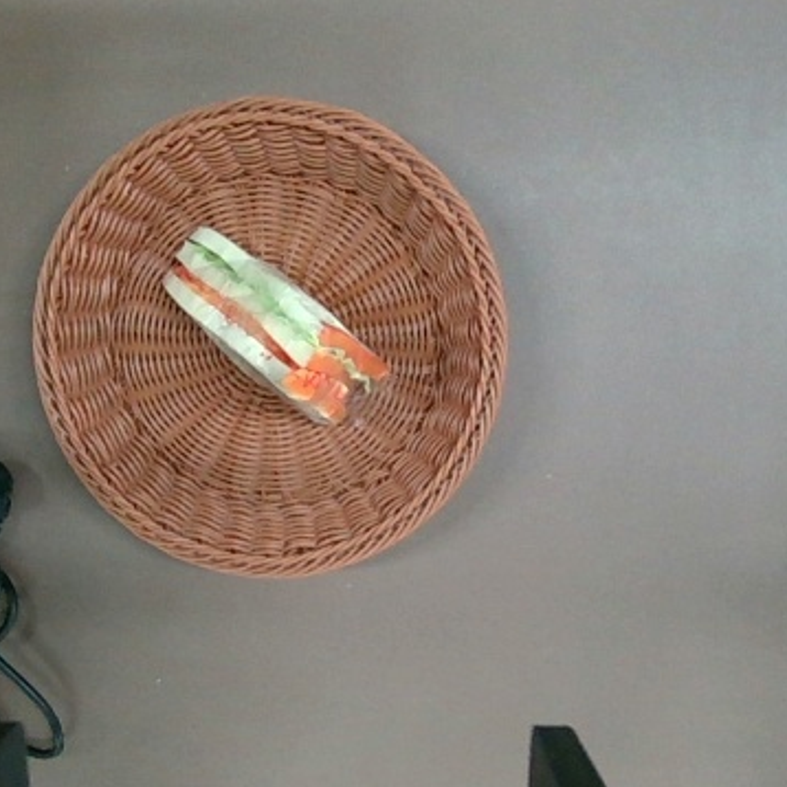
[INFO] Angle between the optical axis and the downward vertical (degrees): 6
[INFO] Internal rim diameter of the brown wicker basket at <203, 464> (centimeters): 27
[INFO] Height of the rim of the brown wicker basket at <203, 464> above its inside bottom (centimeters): 4
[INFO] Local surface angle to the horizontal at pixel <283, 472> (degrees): 5
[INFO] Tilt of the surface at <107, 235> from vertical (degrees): 31
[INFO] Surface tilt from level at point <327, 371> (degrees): 65
